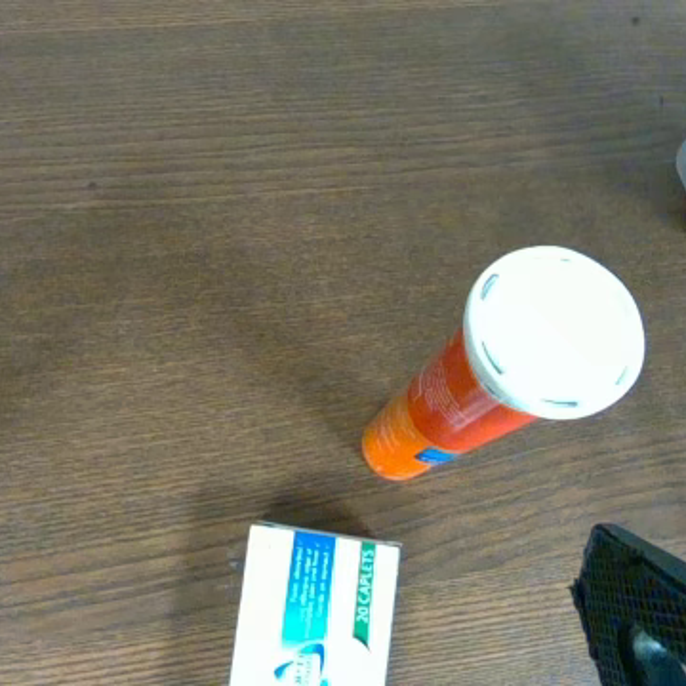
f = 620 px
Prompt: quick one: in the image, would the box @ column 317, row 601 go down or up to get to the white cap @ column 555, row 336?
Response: up

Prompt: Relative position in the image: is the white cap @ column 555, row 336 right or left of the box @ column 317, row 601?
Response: right

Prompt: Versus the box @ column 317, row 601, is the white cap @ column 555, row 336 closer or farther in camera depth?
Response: closer

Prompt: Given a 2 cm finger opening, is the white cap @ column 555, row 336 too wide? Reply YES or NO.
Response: YES

